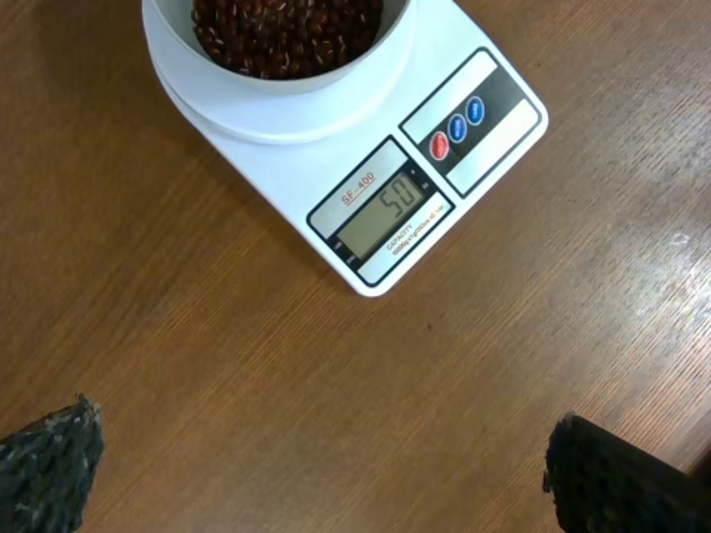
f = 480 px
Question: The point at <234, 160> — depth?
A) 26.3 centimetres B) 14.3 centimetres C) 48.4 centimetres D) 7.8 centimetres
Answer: A

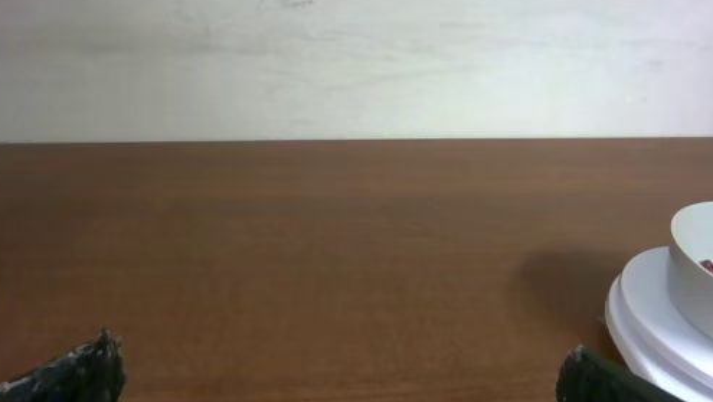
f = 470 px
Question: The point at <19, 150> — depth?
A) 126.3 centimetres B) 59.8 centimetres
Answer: B

